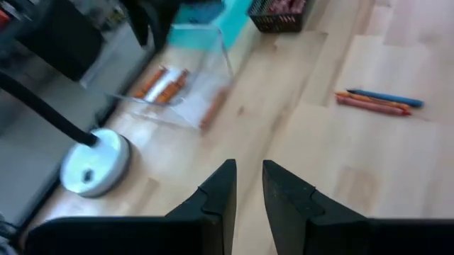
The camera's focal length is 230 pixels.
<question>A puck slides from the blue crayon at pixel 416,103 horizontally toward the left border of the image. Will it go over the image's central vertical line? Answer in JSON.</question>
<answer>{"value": "yes"}</answer>
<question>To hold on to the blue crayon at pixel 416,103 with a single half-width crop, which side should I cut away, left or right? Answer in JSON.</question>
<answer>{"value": "left"}</answer>
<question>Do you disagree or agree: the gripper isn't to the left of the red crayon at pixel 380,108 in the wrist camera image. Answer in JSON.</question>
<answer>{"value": "disagree"}</answer>
